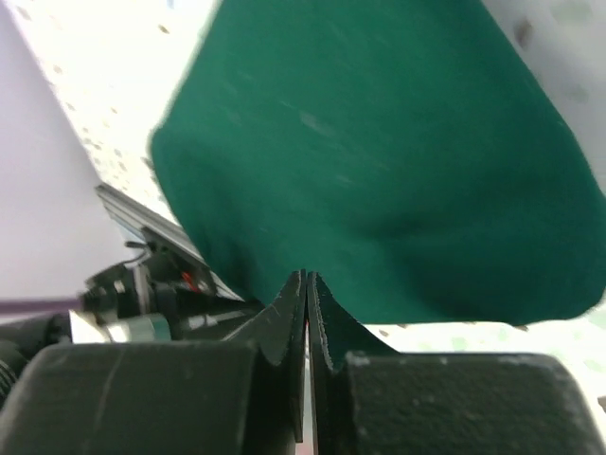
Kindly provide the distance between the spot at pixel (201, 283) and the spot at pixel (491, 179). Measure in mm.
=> about 486mm
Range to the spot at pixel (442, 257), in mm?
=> about 187mm
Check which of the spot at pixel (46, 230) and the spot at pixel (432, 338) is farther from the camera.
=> the spot at pixel (46, 230)
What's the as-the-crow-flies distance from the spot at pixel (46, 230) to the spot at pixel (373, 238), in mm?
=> about 735mm
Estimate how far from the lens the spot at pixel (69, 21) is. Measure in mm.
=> about 399mm
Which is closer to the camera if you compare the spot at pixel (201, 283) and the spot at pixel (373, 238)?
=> the spot at pixel (373, 238)
